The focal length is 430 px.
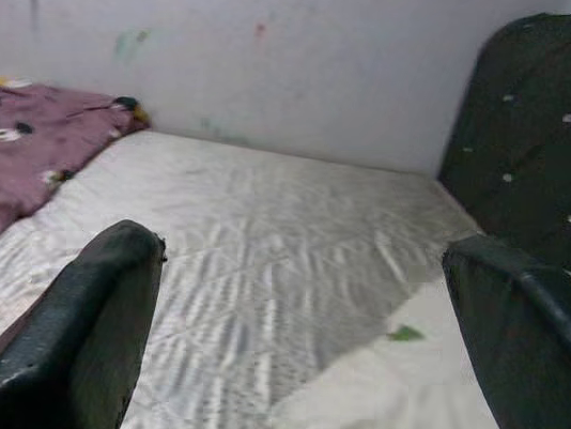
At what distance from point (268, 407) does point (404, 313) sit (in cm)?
22.3

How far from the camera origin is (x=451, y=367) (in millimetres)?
472

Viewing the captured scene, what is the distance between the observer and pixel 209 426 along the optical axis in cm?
51.4

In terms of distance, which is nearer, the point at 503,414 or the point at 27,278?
the point at 503,414

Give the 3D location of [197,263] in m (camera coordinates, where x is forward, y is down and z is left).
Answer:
(0.820, 0.094, 0.170)

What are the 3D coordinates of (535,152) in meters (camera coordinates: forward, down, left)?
(1.032, -0.144, -0.580)

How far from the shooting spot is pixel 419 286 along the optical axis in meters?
0.892

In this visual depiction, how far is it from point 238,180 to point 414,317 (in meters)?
0.755

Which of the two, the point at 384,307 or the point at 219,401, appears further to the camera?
the point at 384,307

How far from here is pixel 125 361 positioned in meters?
0.077

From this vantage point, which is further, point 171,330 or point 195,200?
point 195,200

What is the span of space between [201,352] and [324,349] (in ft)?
0.628

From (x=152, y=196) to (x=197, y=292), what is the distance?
39.0 cm

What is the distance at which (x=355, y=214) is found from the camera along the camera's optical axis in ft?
3.783

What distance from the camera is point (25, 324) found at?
60mm

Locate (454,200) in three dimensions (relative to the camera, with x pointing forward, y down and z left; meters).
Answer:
(1.347, -0.041, -0.517)

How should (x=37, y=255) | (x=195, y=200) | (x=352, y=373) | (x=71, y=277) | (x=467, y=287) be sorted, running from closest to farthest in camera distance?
(x=71, y=277)
(x=467, y=287)
(x=352, y=373)
(x=37, y=255)
(x=195, y=200)

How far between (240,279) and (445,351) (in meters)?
0.406

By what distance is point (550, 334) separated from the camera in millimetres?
67

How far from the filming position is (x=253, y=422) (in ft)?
1.741

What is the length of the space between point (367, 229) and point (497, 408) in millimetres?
1016

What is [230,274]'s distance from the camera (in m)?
0.807

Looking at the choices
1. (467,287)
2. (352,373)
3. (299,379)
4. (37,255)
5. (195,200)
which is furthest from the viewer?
(195,200)
